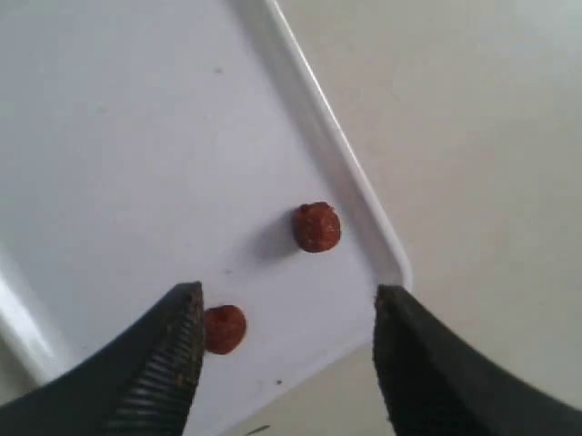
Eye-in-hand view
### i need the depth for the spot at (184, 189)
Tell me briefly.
The camera is 0.234 m from the spot at (184, 189).

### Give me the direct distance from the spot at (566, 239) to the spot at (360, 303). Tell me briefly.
About 0.142 m, straight-line.

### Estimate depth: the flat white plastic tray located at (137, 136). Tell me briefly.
Maybe 0.226 m.

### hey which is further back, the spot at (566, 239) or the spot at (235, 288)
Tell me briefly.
Farther: the spot at (566, 239)

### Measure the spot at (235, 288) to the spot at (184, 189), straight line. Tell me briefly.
Estimated: 0.061 m.

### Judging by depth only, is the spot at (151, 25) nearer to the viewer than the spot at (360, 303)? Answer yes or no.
Yes

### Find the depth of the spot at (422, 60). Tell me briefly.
I'd estimate 0.254 m.

